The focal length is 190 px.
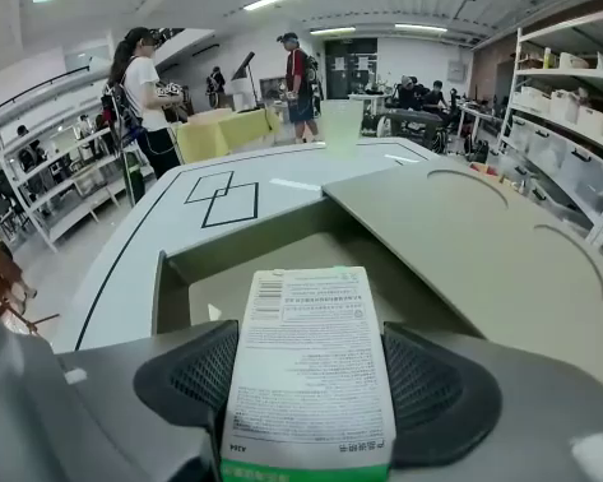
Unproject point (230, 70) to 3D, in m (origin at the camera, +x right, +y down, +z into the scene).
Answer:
(-1.881, -4.312, 3.722)

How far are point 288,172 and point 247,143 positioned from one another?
1.390 meters

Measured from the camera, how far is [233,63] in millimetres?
3577

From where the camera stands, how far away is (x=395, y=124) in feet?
7.158

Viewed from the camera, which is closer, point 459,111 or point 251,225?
point 251,225

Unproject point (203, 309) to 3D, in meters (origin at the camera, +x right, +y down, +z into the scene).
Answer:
(-0.075, 0.053, 0.136)

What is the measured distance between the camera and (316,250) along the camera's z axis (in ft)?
0.558

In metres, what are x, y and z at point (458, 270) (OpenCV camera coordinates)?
(0.088, 0.018, 0.090)

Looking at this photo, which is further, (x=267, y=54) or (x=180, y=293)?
(x=267, y=54)

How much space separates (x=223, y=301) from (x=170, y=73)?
7309mm

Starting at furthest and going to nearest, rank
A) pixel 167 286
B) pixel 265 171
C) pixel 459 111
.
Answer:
pixel 459 111, pixel 265 171, pixel 167 286

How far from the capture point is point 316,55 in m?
3.962

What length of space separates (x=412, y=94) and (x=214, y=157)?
3.738 meters

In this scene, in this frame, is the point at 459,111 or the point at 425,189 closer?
the point at 425,189

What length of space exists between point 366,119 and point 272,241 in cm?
405.3

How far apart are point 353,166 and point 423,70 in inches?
249.93

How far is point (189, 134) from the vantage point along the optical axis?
4.308 feet

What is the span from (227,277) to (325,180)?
0.670 feet

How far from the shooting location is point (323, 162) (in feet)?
1.102

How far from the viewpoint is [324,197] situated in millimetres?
160

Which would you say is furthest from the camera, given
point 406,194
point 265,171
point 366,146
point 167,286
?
point 366,146

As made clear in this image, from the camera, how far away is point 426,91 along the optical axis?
2.730 m

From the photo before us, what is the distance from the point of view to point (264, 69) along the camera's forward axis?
3.659 metres
